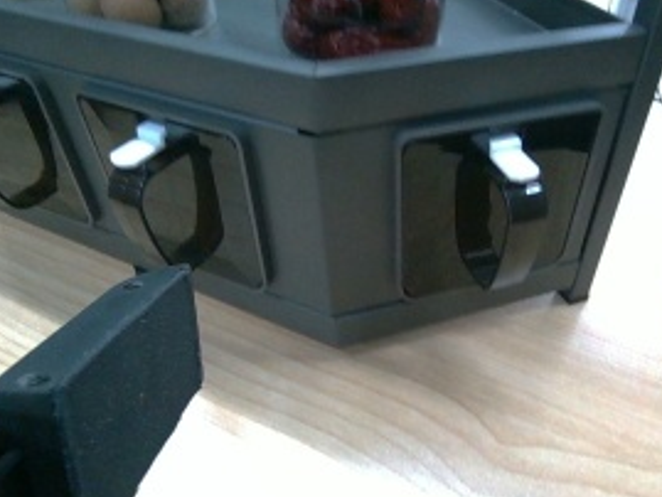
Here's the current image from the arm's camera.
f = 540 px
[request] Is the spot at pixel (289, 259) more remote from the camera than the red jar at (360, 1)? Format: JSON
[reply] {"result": true}
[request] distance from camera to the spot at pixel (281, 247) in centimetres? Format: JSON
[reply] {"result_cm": 18.6}
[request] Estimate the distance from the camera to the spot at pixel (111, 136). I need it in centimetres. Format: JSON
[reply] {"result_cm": 19.7}
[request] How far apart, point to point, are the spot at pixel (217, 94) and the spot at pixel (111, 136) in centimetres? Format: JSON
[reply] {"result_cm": 5.6}
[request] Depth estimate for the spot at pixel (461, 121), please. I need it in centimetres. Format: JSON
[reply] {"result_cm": 15.7}
